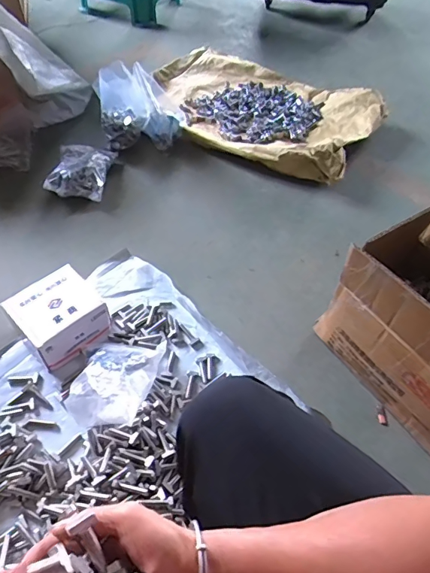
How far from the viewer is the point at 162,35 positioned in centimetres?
171.5

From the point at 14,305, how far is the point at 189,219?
0.466 m

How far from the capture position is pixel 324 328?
83.2 cm

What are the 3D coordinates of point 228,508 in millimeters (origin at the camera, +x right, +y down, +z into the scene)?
(13, 205, 395)

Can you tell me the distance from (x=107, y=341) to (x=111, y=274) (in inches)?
6.70

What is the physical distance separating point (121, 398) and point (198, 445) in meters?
0.246

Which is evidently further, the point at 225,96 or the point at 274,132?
the point at 225,96

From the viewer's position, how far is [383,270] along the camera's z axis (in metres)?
0.626

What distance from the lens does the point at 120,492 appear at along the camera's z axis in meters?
0.647

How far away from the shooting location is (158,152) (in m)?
1.224

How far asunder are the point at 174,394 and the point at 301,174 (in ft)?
2.328

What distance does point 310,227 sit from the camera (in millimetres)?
1026

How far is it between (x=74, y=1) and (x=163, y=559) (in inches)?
84.75

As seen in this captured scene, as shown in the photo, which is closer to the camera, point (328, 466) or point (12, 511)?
point (328, 466)

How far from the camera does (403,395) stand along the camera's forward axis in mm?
709

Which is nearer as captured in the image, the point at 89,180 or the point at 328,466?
the point at 328,466

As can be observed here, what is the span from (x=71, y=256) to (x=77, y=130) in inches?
22.98

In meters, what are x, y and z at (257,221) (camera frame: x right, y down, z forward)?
(0.108, -0.165, 1.086)

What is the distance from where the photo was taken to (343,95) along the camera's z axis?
1323 mm

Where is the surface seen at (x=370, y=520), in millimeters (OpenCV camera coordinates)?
(115, 173, 317)

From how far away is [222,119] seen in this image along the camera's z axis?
1.339 meters

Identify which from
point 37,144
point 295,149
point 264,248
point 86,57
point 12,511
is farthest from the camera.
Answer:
point 86,57

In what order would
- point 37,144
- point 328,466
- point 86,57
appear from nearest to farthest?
point 328,466 < point 37,144 < point 86,57
